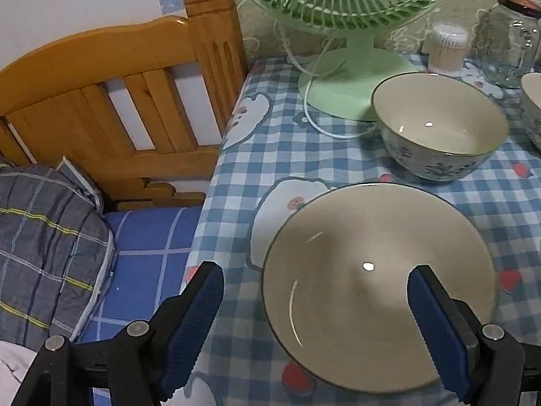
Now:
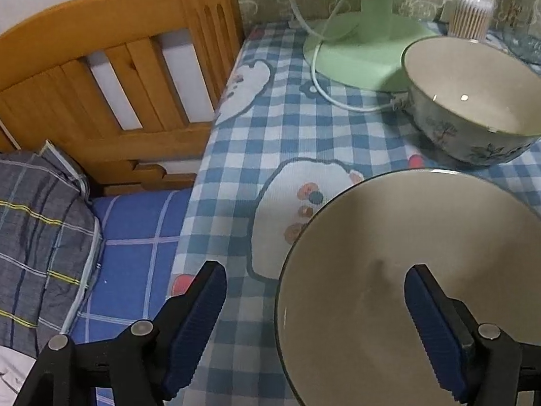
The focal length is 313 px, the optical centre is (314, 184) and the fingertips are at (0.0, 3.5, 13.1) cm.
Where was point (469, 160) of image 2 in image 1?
[428, 177]
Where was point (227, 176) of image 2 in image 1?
[232, 191]
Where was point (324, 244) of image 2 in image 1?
[299, 236]
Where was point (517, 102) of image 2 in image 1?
[474, 127]
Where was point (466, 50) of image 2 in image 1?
[428, 85]
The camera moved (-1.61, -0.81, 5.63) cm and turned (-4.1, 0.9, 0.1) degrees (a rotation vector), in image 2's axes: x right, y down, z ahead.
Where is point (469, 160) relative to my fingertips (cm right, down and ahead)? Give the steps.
In image 1: (428, 177)
Lens distortion: too large to triangulate
Depth: about 20.0 cm
Right of the camera: about 10.9 cm
Down from the camera: about -1.7 cm
Offset = (right, down, depth) - fingertips = (10.9, -1.7, 20.0) - (0.0, 3.5, 13.1) = (10.9, -5.2, 6.9) cm
Would closing now pinch that exact spot? no
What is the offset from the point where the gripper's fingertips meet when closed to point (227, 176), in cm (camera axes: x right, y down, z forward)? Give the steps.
In image 1: (232, 191)
Lens distortion: small
Without the rotation = (232, 191) rotated by (4.1, -0.9, -0.1) degrees = (227, 169)
Disparity in y = 169 - 176 = -7 px, too small to triangulate
Depth: about 23.1 cm
Right of the camera: about -6.6 cm
Down from the camera: about -0.7 cm
Offset = (right, down, depth) - fingertips = (-6.6, -0.7, 23.1) - (0.0, 3.5, 13.1) = (-6.6, -4.2, 10.0) cm
Would closing now pinch that exact spot? no
